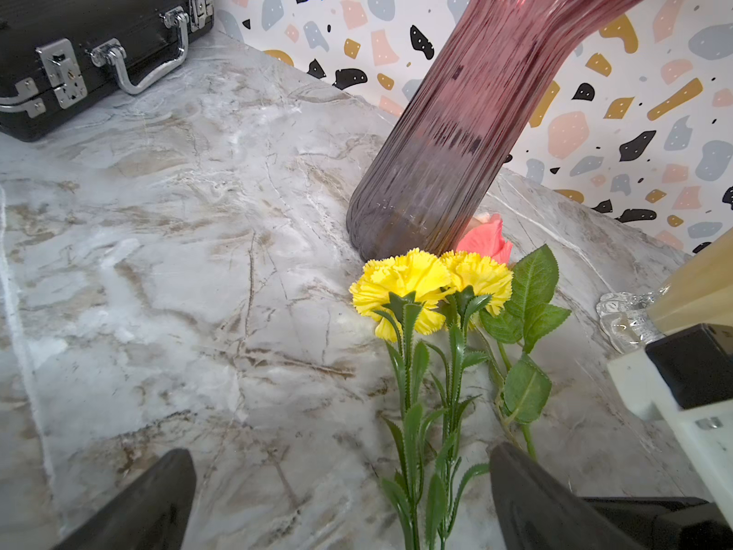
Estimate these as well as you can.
In the real scene, the surface at (220, 486) and the surface at (351, 398) are separated by 4 inches, point to point.
The surface at (684, 269) is at a depth of 12 inches.
Comparing the surface at (529, 83) and the surface at (205, 281), the more distant object is the surface at (205, 281).
Looking through the camera, the surface at (478, 454) is about 9 inches away.
